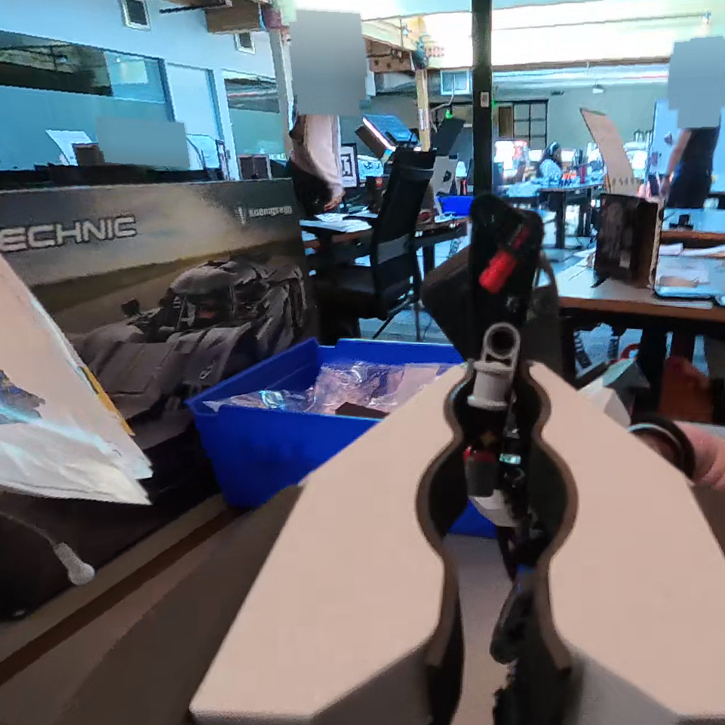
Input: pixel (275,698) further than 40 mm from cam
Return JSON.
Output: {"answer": true}
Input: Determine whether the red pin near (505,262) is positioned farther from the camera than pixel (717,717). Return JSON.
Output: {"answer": true}
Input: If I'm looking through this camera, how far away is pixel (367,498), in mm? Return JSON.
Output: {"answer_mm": 92}
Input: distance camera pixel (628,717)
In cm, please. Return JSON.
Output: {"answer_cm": 6}
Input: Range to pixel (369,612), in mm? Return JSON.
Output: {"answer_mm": 72}
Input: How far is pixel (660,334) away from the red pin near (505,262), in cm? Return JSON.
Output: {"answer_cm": 171}
